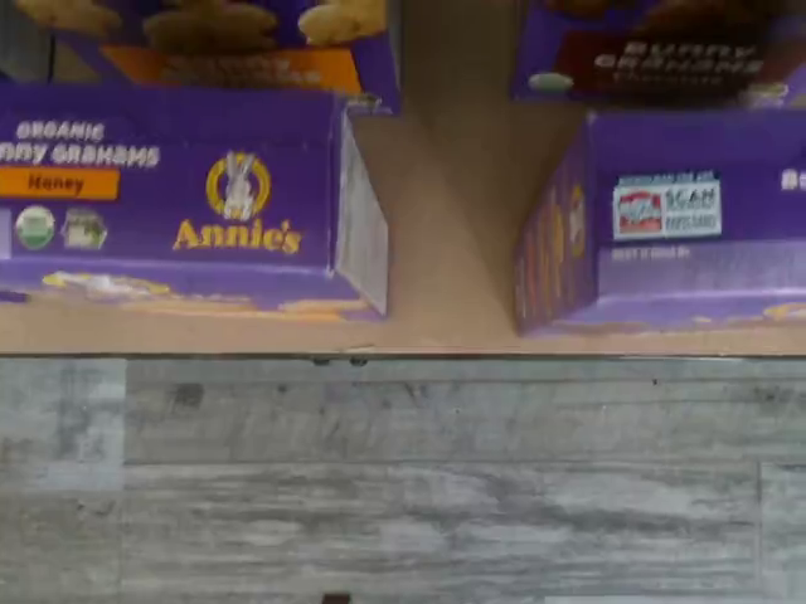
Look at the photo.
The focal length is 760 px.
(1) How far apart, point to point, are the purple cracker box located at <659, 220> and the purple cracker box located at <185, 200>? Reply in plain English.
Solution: Estimated: 0.116 metres.
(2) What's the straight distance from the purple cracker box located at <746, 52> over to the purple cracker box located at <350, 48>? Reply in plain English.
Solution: It comes to 0.164 metres.
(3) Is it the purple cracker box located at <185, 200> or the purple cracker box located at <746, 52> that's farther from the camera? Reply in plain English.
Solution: The purple cracker box located at <746, 52>, it's more distant.
